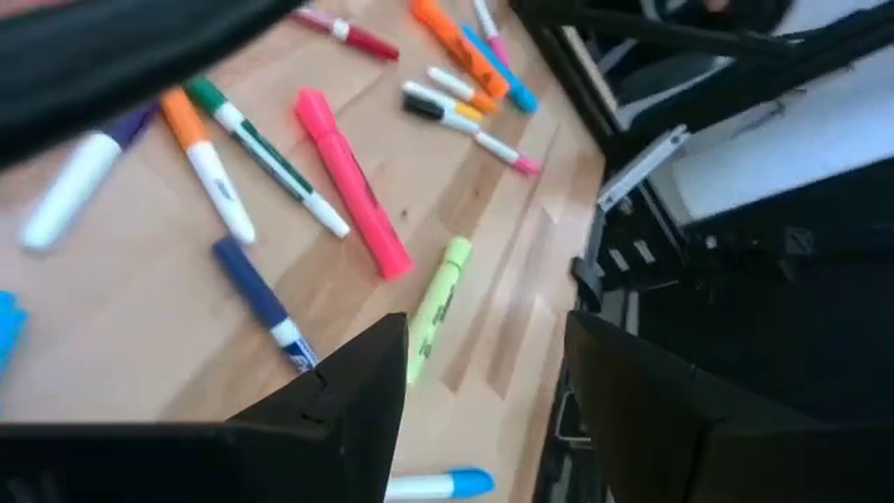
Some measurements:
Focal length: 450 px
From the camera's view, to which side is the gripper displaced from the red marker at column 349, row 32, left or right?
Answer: right
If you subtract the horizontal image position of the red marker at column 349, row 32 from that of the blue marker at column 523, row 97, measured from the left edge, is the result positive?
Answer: yes
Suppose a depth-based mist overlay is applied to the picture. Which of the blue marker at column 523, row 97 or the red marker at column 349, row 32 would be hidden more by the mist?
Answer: the blue marker
